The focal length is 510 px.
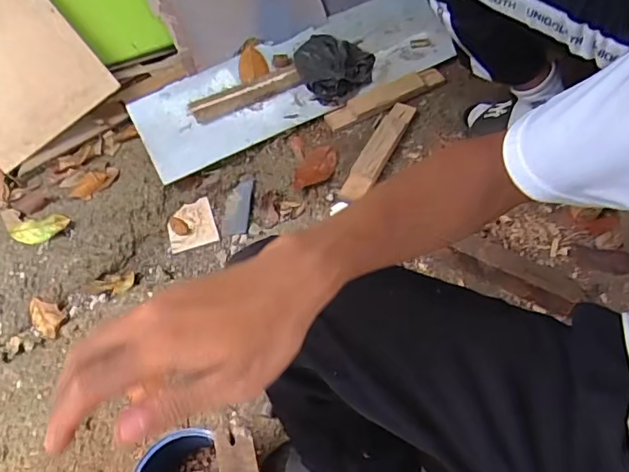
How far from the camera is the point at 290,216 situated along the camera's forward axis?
1.080 m

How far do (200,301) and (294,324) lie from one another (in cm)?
5.2

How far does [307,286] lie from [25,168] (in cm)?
109.0

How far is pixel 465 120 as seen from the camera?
1.149 metres

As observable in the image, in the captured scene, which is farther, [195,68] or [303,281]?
[195,68]

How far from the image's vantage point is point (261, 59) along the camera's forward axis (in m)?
1.227

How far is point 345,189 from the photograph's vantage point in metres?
1.035

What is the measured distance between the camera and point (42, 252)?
1.044 metres

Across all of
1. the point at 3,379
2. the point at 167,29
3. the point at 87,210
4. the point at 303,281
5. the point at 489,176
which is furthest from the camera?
the point at 167,29

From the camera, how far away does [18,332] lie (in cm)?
96.2

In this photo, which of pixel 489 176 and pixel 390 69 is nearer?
pixel 489 176

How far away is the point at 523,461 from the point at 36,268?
952mm

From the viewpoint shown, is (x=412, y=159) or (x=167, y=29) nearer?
(x=412, y=159)

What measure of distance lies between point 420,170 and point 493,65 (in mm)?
641

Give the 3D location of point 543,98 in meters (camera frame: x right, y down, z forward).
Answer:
(0.415, -0.249, 0.918)

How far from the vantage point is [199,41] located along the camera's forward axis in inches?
48.94

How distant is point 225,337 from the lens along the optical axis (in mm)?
256

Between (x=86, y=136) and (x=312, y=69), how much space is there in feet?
1.794

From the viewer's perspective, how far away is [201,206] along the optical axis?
1.097 metres

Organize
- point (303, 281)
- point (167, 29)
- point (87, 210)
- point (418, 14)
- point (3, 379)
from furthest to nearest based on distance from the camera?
point (418, 14) > point (167, 29) > point (87, 210) > point (3, 379) > point (303, 281)

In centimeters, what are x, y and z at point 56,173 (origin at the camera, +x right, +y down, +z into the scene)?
(-57.9, -14.0, 113.5)

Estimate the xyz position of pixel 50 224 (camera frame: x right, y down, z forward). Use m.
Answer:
(-0.554, -0.024, 1.061)

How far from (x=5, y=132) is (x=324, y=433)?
0.968 meters
